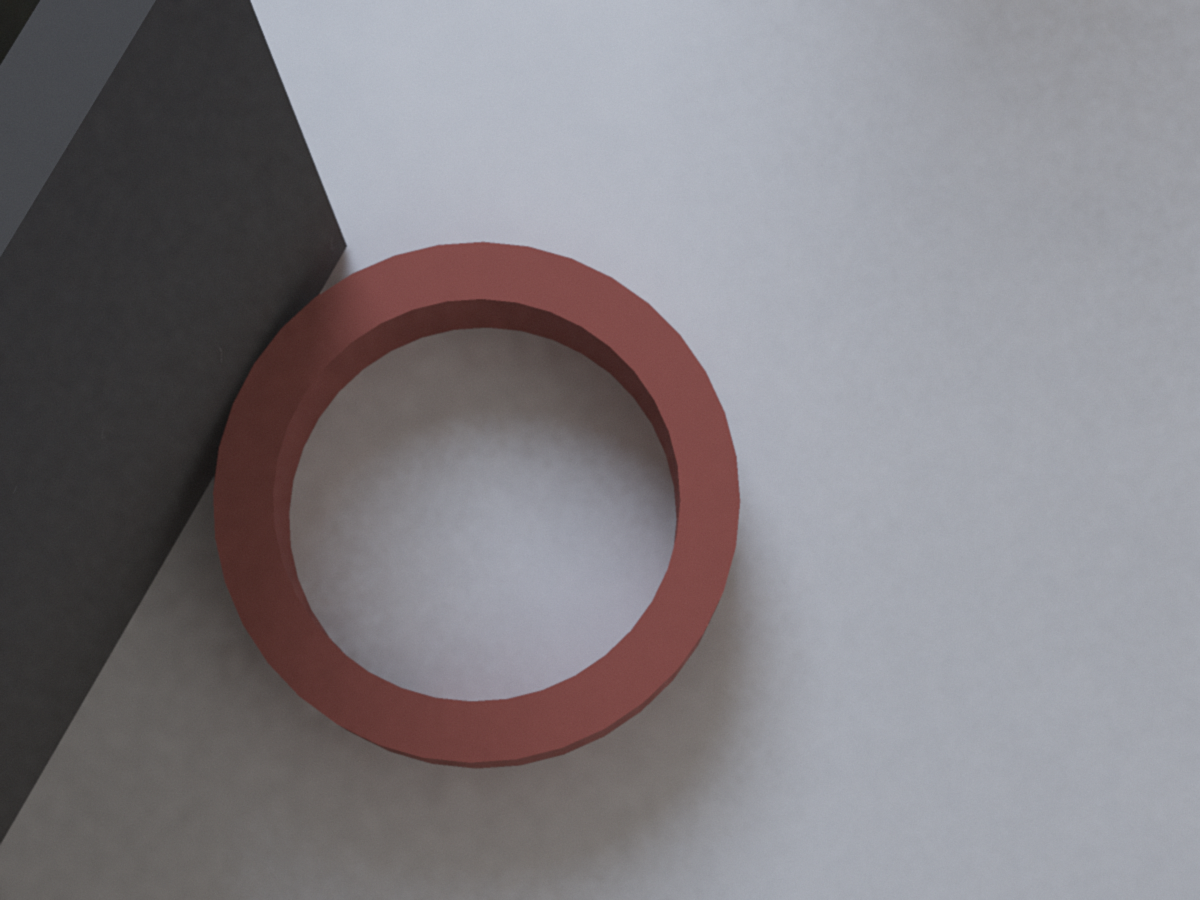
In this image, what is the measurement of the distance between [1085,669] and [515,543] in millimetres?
114

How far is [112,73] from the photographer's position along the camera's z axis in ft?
1.014

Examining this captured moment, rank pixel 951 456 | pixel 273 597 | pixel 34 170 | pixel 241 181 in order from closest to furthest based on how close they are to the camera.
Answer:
1. pixel 34 170
2. pixel 241 181
3. pixel 273 597
4. pixel 951 456

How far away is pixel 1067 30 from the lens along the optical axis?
48.8 centimetres

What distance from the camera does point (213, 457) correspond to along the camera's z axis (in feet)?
1.521

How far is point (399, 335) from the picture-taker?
467 millimetres

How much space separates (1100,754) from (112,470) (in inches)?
7.73

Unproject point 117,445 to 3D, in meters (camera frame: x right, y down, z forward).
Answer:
(-0.080, -0.001, 0.397)

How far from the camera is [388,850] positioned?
18.07 inches

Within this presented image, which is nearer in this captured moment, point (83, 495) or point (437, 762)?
point (83, 495)

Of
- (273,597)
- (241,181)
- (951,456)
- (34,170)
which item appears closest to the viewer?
(34,170)

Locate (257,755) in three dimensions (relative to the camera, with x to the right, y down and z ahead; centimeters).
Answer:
(-6.6, 5.9, 46.2)

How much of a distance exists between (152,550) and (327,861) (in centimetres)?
6.8

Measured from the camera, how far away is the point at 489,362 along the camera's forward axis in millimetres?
476

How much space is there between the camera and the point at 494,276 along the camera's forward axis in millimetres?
454

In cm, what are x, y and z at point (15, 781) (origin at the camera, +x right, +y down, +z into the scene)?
(-10.9, 6.2, 44.6)

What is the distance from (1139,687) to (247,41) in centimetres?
21.9

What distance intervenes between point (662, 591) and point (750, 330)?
0.063m

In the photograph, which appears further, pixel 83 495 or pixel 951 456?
pixel 951 456

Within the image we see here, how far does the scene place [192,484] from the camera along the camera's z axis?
45.9cm

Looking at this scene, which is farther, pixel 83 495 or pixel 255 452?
pixel 255 452

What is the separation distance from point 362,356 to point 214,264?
7.2cm

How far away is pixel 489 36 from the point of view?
0.488 metres
